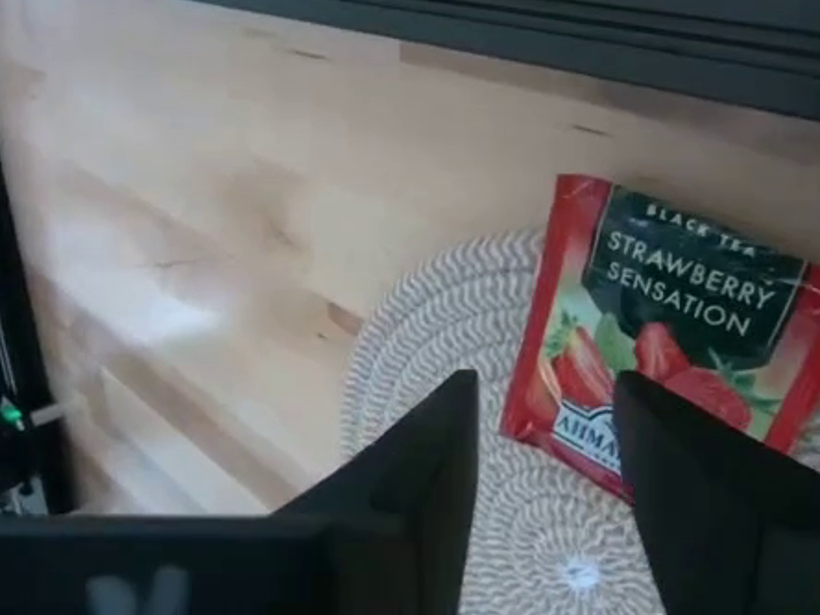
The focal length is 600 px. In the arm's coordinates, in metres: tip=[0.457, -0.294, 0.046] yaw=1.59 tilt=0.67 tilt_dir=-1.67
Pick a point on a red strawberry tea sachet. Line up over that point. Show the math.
Red strawberry tea sachet: at (669, 300)
Going straight down, the gripper lands at: (626, 340)
Error right in the picture ~ 0.009 m
Error up in the picture ~ 0.011 m
Picture right, in the arm's axes = (cos(yaw), sin(yaw)) = (cos(1.59), sin(1.59)) = (-0.019, 1.000)
Picture up, in the arm's axes = (-sin(yaw), cos(yaw)) = (-1.000, -0.019)
Move = error right * picture right + error up * picture up = 0.009 * (-0.019, 1.000) + 0.011 * (-1.000, -0.019) = (-0.011, 0.009) m
Goal = tip + move = (0.457, -0.294) + (-0.011, 0.009) = (0.446, -0.285) m
Length of the move = sqrt((-0.011)**2 + 0.009**2) = 0.014 m
Lined up before the move (within 0.02 m)? 0.014 < 0.02, so yes
